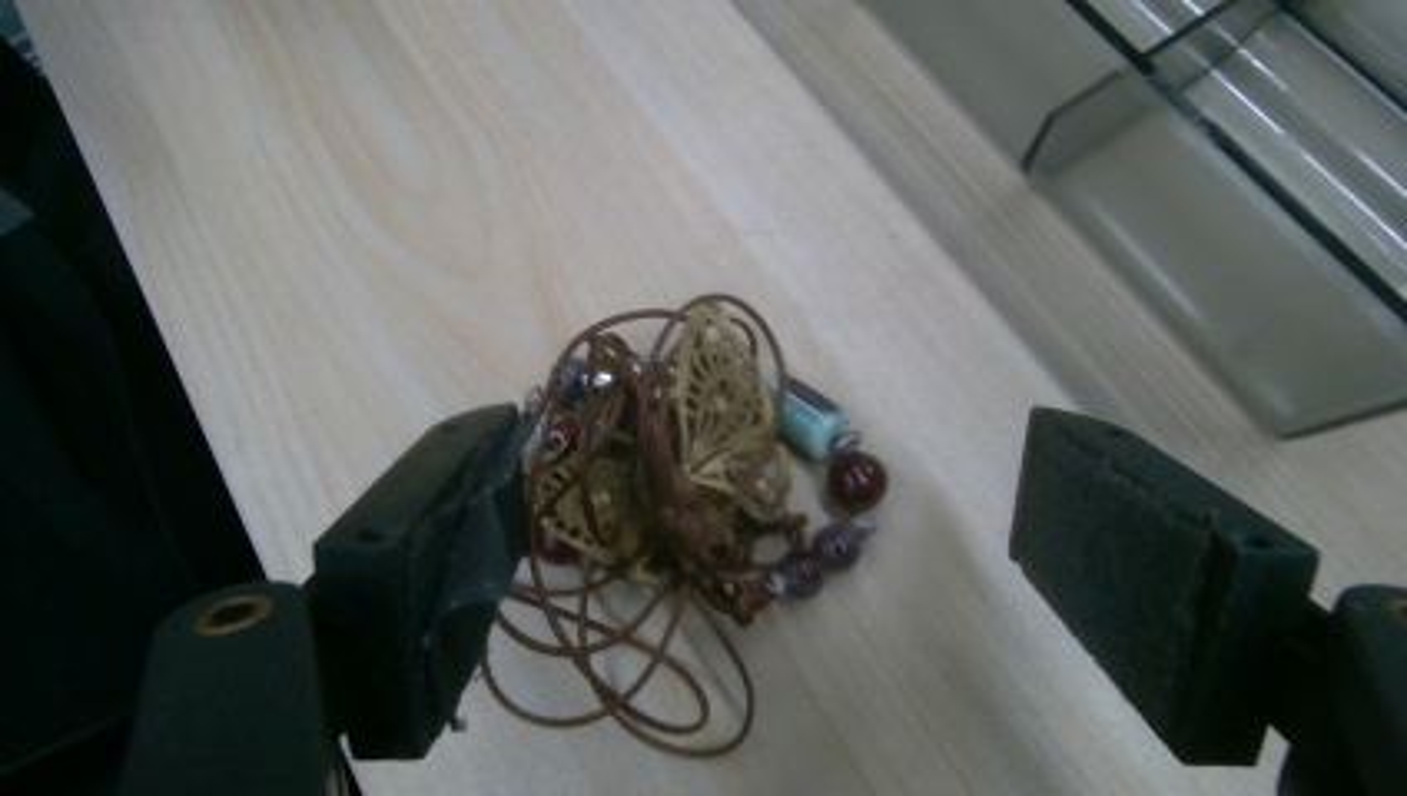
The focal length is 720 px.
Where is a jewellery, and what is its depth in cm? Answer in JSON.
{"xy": [658, 462], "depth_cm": 11.7}
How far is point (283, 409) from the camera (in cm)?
14.2
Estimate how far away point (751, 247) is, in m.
0.14
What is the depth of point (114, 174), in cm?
16.3
